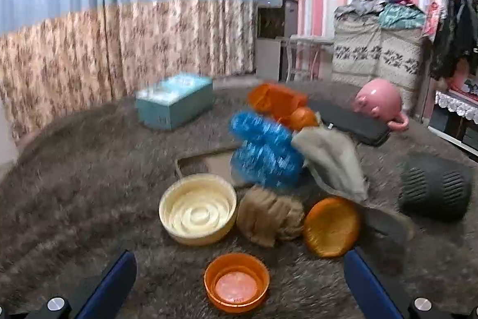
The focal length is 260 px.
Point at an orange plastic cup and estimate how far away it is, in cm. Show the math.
Pixel: (237, 281)
Opposite edges: (204, 283), (269, 283)
Size in the image = 269 - 204 = 65 px
Physical size ≈ 4.1 cm
Distance from the camera = focal length * physical size / size in the image = 260 * 4.1 / 65 = 16.4 cm
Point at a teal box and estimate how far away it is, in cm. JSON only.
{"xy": [171, 103], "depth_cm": 32.6}
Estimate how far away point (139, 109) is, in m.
0.357
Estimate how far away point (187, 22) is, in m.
2.192
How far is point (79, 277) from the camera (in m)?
0.153
